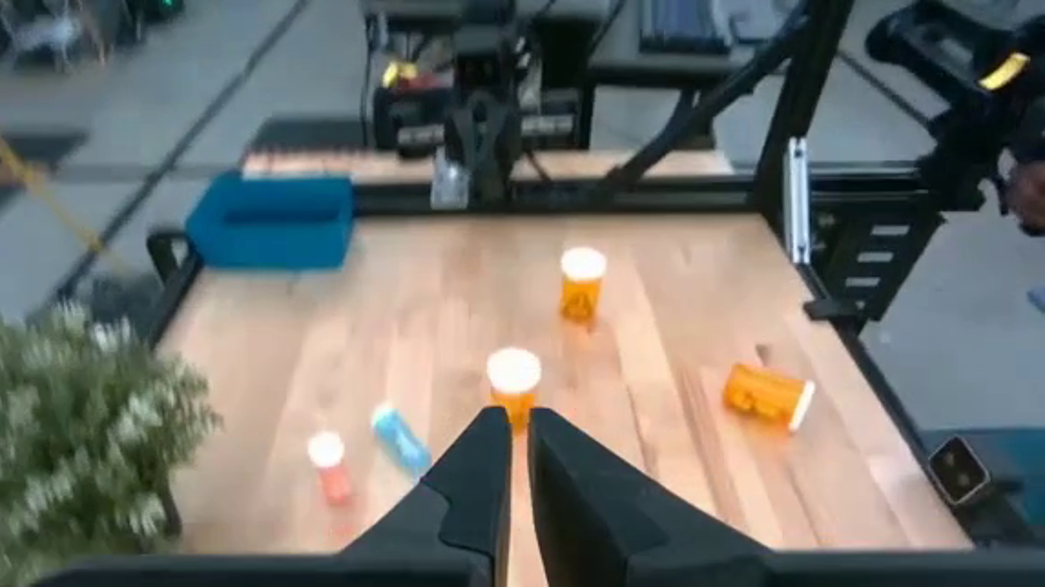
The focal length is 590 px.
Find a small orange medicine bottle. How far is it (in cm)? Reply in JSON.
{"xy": [772, 394], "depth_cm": 51.7}
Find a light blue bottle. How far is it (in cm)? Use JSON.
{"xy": [411, 454], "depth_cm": 49.9}
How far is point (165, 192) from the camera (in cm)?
249.6
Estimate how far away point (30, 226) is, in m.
2.33
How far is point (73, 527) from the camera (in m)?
0.33
